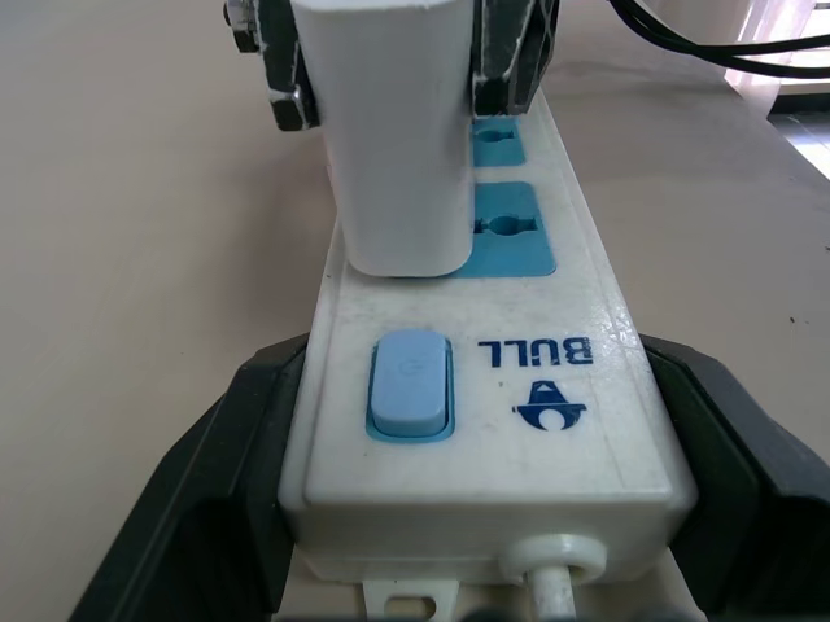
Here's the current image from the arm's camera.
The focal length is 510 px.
**Question:** the blue switch at <411, 384>, width
In centimeters, please.
**Answer:** Probably around 1.2 cm.

**Question:** Work out how far the white charger at <391, 143> is from the blue switch at <411, 384>. In centimeters, please.
**Answer:** Roughly 3.5 cm in a straight line.

**Question:** Could you estimate how far the white charger at <391, 143> is from the camera? In centimeters, please.
**Answer:** 7.4 cm from the camera.

